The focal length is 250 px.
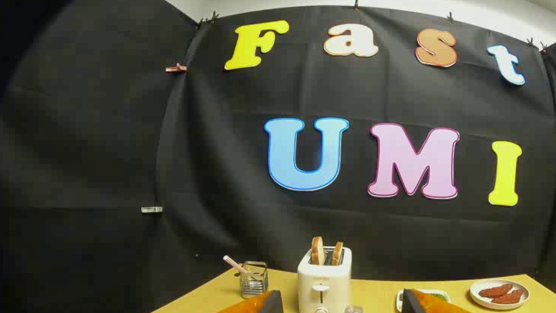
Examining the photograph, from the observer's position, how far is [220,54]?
1.09 m

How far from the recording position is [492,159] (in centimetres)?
71.2

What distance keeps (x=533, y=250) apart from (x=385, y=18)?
148.0 cm

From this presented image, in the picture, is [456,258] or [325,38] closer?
[456,258]

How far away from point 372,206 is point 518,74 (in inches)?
44.13

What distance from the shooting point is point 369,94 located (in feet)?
2.93

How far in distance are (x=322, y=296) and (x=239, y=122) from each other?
0.78m

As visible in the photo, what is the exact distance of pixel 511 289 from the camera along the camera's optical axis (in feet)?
1.23

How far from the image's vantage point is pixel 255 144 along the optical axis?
0.96 metres

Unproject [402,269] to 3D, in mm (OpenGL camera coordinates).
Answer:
(437, -473, -730)

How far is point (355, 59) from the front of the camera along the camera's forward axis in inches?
37.02

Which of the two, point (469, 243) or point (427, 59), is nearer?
point (469, 243)

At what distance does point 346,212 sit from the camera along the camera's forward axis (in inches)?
32.58

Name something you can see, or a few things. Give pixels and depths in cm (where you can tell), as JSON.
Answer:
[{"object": "small wire basket", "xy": [253, 279]}, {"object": "white round plate", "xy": [499, 293], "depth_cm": 37.3}, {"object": "white two-slot toaster", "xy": [324, 284], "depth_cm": 45.1}]

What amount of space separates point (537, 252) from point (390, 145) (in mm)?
946

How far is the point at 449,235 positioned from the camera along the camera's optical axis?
0.70 meters

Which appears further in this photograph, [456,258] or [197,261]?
[197,261]

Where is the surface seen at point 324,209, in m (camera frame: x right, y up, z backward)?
(0.162, -0.214, -0.850)
